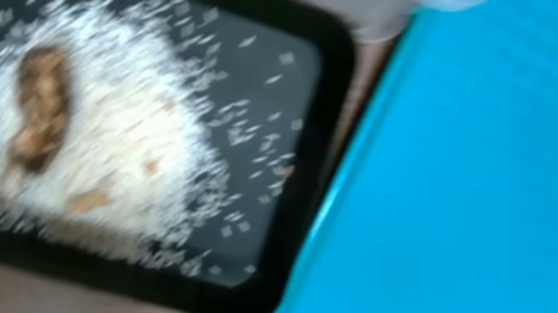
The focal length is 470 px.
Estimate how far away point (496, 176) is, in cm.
32.1
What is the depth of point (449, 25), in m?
0.305
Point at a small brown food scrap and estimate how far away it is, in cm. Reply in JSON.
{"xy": [43, 82], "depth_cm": 25.5}
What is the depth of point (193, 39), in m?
0.286
